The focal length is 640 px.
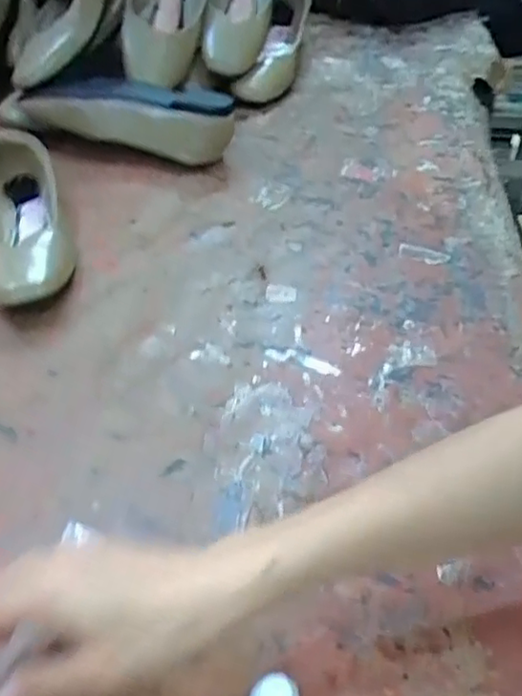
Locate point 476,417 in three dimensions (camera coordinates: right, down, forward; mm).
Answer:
(163, 53, 476)

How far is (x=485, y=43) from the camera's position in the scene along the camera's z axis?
37.64 inches

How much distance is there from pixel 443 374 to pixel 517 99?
157.2 cm

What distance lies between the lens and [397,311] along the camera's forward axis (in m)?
0.561

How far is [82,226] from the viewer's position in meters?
0.672

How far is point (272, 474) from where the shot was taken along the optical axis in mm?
437

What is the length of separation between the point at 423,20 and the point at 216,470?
0.882m

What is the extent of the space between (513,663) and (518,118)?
184.0cm

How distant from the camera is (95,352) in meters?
0.539

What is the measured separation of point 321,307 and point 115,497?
0.242 metres

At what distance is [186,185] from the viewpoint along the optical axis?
0.723m

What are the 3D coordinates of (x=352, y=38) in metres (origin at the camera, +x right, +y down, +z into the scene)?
(0.135, -0.451, 0.973)

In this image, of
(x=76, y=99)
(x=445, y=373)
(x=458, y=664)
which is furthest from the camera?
(x=76, y=99)

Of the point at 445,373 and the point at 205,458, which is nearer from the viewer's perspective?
the point at 205,458

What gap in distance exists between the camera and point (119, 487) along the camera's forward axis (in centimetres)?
43.5

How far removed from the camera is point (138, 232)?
65.3 cm

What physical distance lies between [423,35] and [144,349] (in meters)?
0.711

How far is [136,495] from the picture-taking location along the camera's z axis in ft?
1.420

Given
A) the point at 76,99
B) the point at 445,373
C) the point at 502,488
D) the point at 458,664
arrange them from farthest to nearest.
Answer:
the point at 76,99 > the point at 445,373 > the point at 458,664 > the point at 502,488

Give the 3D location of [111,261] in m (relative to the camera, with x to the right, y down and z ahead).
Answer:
(-0.142, -0.081, 0.625)

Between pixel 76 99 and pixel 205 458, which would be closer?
pixel 205 458

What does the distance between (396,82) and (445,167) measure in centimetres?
22.6

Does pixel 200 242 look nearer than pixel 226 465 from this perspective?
No
